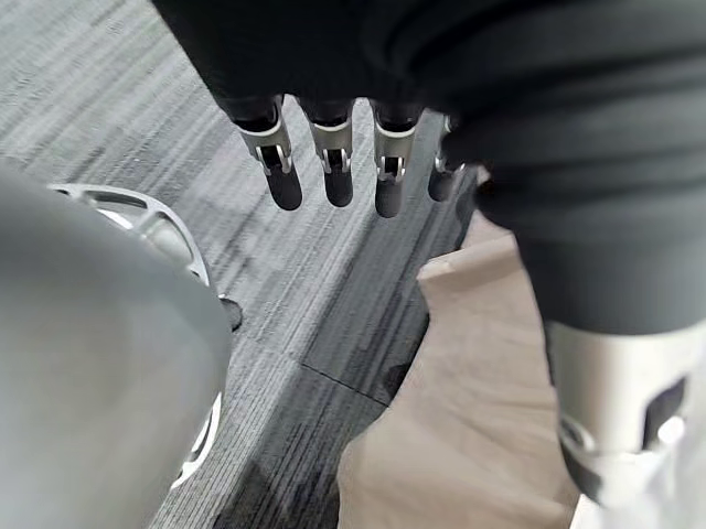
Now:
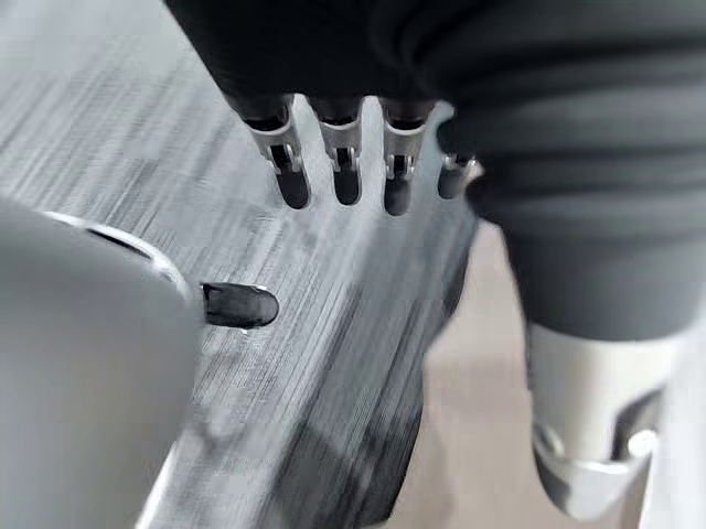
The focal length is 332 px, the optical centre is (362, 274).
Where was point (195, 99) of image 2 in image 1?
hidden
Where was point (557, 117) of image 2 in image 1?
on the gripper
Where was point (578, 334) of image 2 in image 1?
on the gripper
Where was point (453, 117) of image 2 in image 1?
on the gripper
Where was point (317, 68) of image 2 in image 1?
on the gripper
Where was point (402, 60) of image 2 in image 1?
on the gripper
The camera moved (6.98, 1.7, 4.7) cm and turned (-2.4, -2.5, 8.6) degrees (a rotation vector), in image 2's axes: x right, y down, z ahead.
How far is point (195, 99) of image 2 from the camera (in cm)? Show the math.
Same point in image 1: hidden, so can't triangulate
Estimated depth ≈ 65.2 cm
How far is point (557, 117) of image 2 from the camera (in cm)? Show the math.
Same point in image 1: it moves with the camera, so can't triangulate
Estimated depth ≈ 4.9 cm
